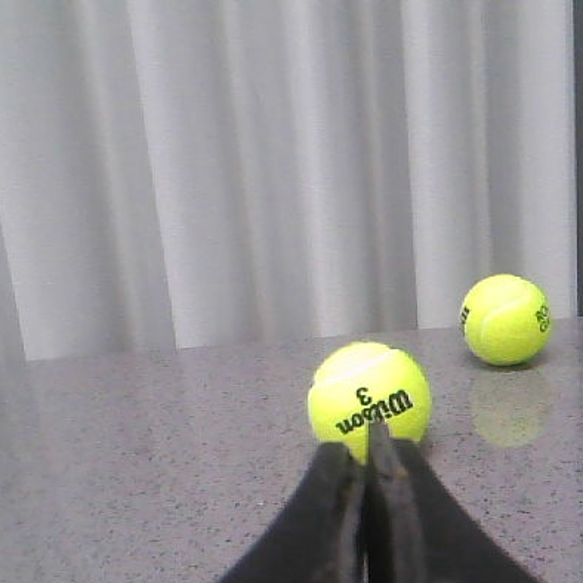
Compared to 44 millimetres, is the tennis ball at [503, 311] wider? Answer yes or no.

Yes.

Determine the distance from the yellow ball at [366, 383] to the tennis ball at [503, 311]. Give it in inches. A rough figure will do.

7 inches.

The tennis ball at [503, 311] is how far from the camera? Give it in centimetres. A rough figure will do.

52 centimetres.

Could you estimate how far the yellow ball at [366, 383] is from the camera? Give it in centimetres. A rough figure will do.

37 centimetres.

